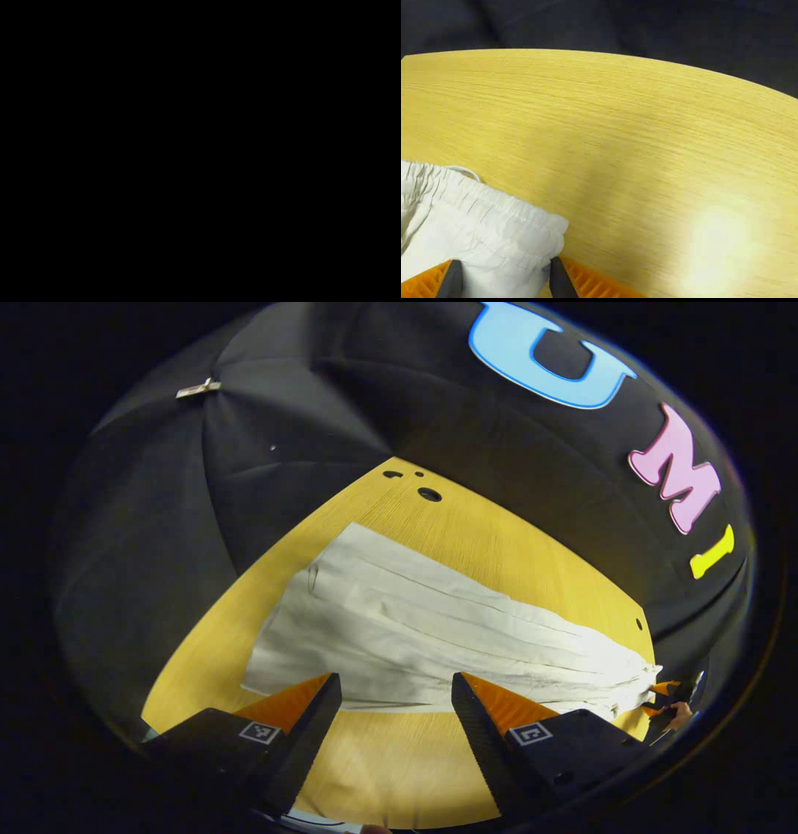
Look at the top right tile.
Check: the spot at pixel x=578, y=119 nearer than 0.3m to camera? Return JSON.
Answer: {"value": true}
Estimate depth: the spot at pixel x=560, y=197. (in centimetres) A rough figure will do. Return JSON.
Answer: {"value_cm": 16}
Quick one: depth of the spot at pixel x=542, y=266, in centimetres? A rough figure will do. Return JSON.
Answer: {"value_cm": 12}
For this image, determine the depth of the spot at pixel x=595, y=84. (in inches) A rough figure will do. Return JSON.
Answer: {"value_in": 8}
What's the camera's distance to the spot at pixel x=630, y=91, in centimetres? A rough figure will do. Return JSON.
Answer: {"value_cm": 20}
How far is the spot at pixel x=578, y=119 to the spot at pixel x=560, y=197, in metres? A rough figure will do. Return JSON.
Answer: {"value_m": 0.07}
